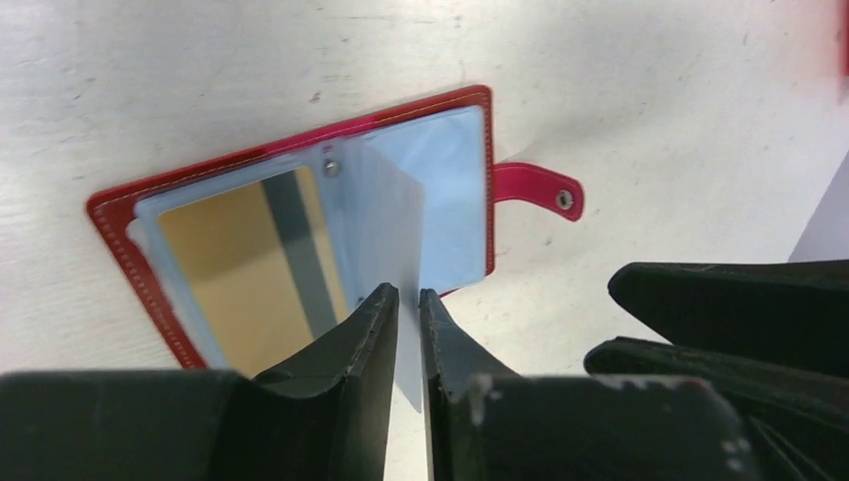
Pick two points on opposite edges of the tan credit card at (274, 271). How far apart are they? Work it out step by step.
Actual size ≈ 5.6 cm
Edge pixels: (194, 298), (333, 252)
Size in the image = √((333 - 194)² + (298 - 252)²) = 146 px
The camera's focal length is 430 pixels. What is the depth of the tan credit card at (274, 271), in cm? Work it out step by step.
Distance from the camera = focal length × actual size / size in the image = 430 × 5.6 / 146 = 16.5 cm
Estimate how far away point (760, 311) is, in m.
0.12
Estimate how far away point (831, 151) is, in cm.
46.9
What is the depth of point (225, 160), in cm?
15.3
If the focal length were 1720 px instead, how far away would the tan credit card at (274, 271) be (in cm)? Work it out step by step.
Distance from the camera = focal length × actual size / size in the image = 1720 × 5.6 / 146 = 66.0 cm
